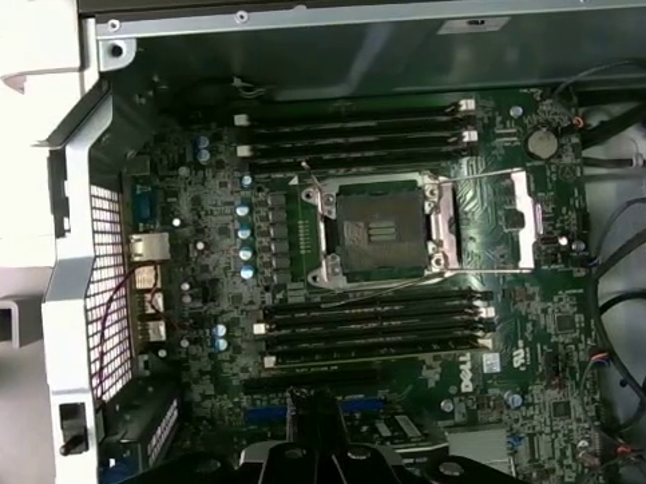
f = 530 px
Q1. depth of the spot at pixel (30, 60)
Measure in centimetres.
A1. Close to 19.4 centimeters.

Q2. Depth of the spot at pixel (392, 167) from the viewer (centimetres)?
A2. It's about 36.0 centimeters away.

Q3. The spot at pixel (392, 274) and the spot at pixel (30, 60): distance (centimetres)?
A3. About 24.7 centimeters.

Q4. Compute the depth of the spot at pixel (558, 165) in camera coordinates. Measure in centimetres.
A4. It's roughly 37.3 centimeters from the lens.

Q5. Which object, the spot at pixel (127, 391) or the spot at pixel (467, 326), has more distance to the camera?
A5. The spot at pixel (467, 326).

Q6. Relative to the camera, is the spot at pixel (392, 274) farther off than the spot at pixel (197, 68)?
A6. Yes.

Q7. Tell me the distance between the spot at pixel (127, 391) and the spot at pixel (558, 165). Measure in centimetres.
A7. My estimate is 31.4 centimeters.

